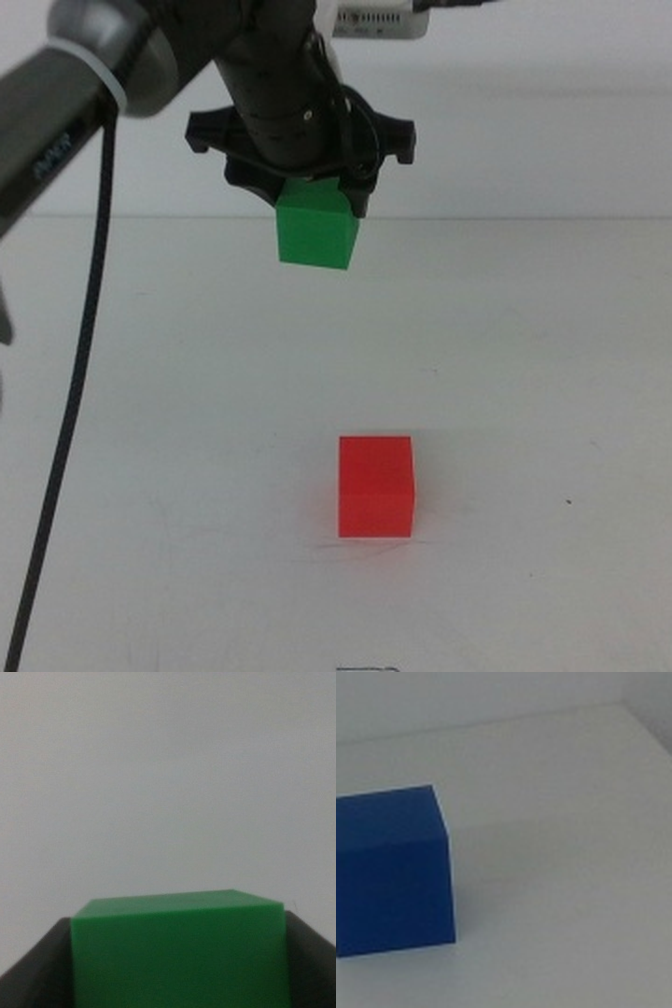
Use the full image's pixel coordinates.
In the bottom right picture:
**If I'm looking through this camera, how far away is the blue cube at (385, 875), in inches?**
around 16.3 in

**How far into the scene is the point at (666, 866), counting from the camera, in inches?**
around 19.3 in

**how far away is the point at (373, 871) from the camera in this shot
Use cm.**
around 41.1 cm

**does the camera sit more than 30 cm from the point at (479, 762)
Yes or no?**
yes

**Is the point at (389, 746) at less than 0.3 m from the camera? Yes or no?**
no

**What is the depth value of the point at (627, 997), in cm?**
around 40.2 cm

